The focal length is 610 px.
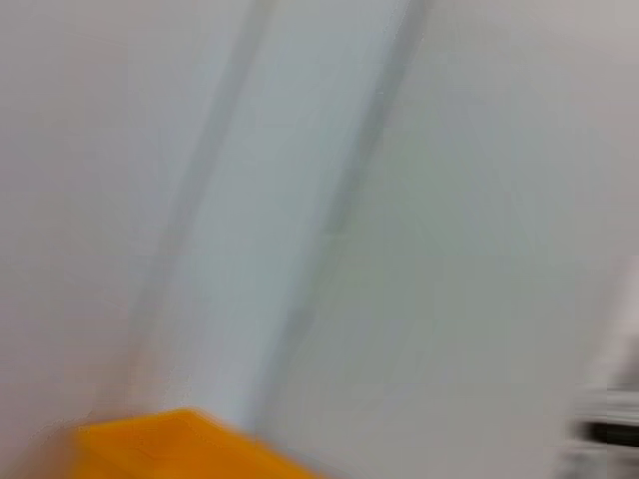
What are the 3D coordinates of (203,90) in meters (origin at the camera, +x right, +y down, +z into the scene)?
(-0.087, -0.120, 0.483)

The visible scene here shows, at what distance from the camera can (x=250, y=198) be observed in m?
0.63

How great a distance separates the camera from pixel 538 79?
32.27 inches

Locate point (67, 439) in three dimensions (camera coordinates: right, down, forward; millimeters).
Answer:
(-199, 161, 499)

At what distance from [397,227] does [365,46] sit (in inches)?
10.78

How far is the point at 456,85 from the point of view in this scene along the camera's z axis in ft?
2.83

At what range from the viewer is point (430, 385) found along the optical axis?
33.61 inches

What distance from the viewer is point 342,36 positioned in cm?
66.0

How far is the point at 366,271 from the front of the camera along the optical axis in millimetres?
905

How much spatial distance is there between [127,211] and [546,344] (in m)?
0.58

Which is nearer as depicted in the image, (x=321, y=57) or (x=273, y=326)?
(x=321, y=57)

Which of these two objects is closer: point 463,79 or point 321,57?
point 321,57

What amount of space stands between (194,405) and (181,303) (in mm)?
162

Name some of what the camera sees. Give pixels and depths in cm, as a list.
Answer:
- yellow bin (171, 443): 56.5 cm

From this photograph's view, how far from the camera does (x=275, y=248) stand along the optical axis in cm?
73.1

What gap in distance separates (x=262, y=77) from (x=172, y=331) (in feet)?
0.83

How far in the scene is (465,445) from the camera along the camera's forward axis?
828 mm

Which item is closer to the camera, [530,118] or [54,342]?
[54,342]
